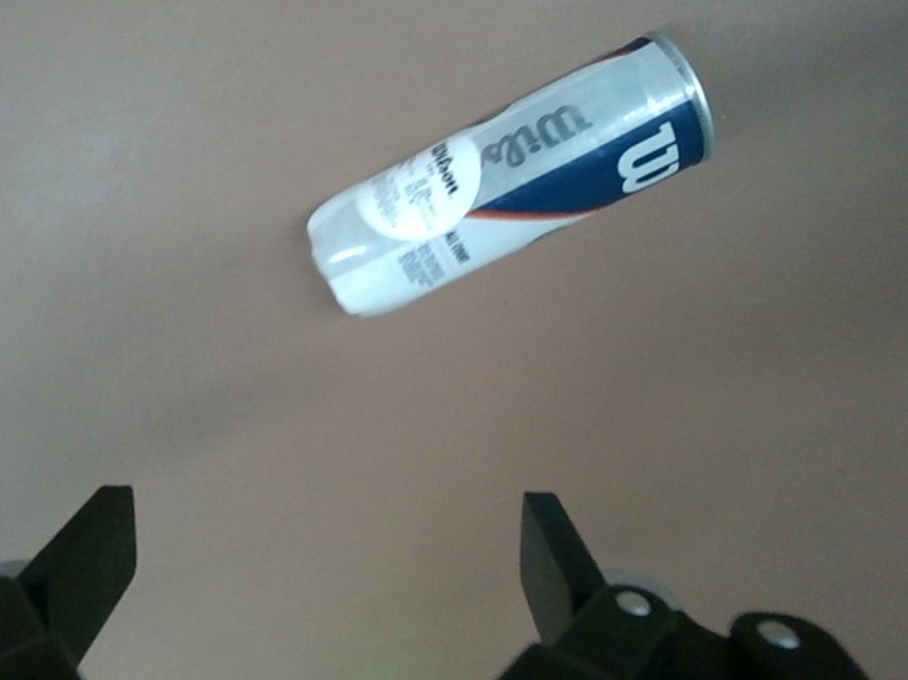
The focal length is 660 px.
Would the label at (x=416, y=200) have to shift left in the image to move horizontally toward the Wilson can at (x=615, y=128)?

no

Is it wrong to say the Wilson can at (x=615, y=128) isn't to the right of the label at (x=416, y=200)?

yes

